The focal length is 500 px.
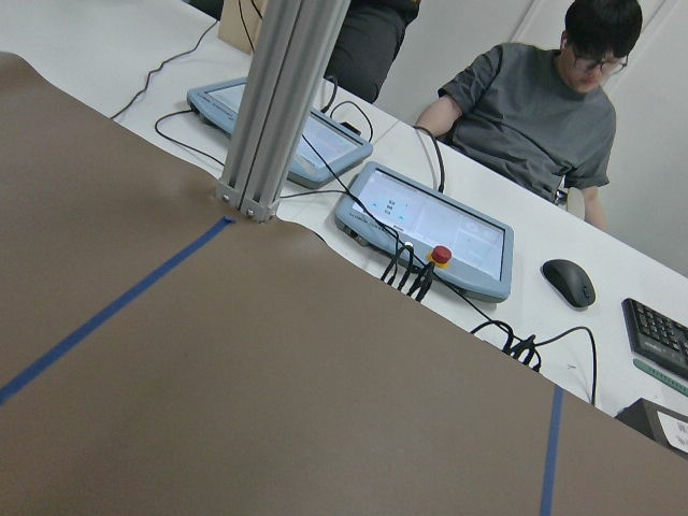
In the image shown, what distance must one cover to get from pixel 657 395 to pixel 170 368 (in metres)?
0.736

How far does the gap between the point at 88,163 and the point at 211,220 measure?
0.144 metres

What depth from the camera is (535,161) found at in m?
1.455

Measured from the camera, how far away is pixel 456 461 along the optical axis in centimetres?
42.5

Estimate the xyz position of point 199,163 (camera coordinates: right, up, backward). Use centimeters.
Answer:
(-22.9, 14.5, -77.9)

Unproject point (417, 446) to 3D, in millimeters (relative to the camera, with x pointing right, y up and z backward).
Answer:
(61, -162, -422)

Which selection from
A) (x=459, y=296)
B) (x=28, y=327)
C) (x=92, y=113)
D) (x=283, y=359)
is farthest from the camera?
(x=459, y=296)

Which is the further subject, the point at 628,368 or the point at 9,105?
the point at 628,368

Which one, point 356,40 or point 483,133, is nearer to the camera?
point 356,40

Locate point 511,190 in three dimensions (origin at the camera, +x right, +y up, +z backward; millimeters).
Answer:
(373, 148, -1120)

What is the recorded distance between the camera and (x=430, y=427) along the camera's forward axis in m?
0.441

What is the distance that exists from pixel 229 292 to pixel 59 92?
360mm

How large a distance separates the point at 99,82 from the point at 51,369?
2.145 ft

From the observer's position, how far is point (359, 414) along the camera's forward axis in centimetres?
42.6

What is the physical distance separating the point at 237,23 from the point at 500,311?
0.856 m

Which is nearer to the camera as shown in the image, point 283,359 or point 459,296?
point 283,359

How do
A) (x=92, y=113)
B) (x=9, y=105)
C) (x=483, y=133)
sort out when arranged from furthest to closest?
(x=483, y=133), (x=92, y=113), (x=9, y=105)

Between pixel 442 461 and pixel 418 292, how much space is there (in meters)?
0.239

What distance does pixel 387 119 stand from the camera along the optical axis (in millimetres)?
1164

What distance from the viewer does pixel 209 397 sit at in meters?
0.388

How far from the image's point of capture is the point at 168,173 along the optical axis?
0.565 m

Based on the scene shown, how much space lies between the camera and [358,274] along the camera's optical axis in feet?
1.826

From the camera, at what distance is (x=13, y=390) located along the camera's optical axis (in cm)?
34.0
